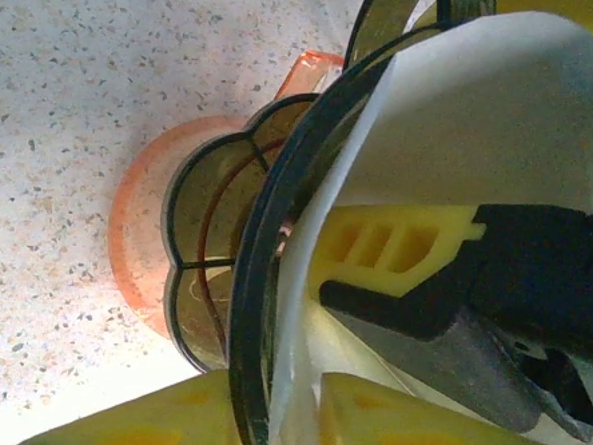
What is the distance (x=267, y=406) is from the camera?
79 millimetres

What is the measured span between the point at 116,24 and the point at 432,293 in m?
0.189

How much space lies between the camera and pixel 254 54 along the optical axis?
24.7 centimetres

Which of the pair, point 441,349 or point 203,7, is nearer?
point 441,349

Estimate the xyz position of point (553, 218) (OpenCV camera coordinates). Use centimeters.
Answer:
(3.8, -0.1, 7.8)

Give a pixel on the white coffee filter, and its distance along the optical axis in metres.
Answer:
[489,115], 0.104 metres

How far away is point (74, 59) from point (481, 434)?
20.5 centimetres

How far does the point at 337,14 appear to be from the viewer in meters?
0.267

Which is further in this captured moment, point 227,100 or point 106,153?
point 227,100

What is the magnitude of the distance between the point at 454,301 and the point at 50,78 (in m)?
0.189

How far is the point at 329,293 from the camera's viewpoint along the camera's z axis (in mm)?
110

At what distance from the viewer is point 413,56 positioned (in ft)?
0.255

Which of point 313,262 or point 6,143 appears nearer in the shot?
point 313,262

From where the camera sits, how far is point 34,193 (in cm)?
20.5

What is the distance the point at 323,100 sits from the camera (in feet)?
0.270

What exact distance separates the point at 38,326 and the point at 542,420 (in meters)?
0.186

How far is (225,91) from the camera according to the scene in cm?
24.1

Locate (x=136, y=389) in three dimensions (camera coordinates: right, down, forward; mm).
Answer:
(-72, 75, 231)
